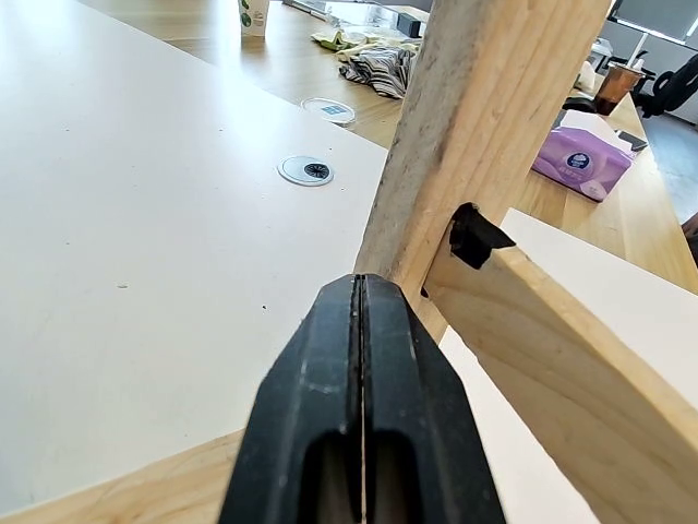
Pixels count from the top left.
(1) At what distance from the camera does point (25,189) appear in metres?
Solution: 0.264 m
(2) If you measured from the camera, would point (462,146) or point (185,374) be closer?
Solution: point (462,146)
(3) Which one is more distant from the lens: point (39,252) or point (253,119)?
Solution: point (253,119)
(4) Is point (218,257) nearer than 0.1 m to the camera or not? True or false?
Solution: false
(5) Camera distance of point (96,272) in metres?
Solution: 0.224 m
